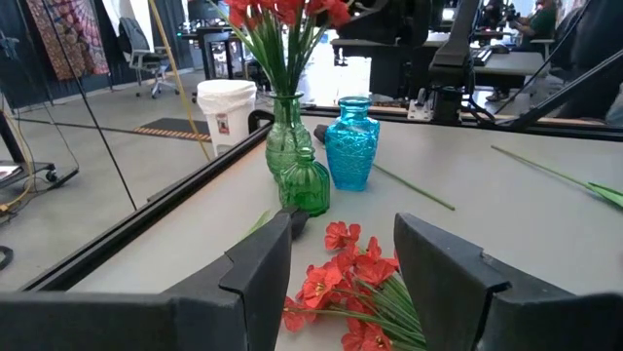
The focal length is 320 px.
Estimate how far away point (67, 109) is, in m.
4.019
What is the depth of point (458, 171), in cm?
51.5
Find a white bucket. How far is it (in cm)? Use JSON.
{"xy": [226, 97], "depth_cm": 205.9}
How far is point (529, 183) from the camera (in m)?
0.474
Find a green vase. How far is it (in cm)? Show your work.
Pixel: (304, 184)
Edge pixels: (279, 181), (329, 181)
Size in pixels = 329 - 279 = 50 px
Actual size: about 6.4 cm
Distance from the camera = focal length * actual size / size in pixels = 320 * 6.4 / 50 = 41.0 cm
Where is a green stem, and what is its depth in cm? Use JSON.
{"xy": [424, 193], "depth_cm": 45.0}
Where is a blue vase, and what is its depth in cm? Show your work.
Pixel: (351, 136)
Edge pixels: (343, 189), (358, 97)
Size in pixels = sqrt((358 - 343)^2 + (189 - 97)^2) = 93 px
Actual size: about 13.3 cm
Distance from the camera = focal length * actual size / size in pixels = 320 * 13.3 / 93 = 45.8 cm
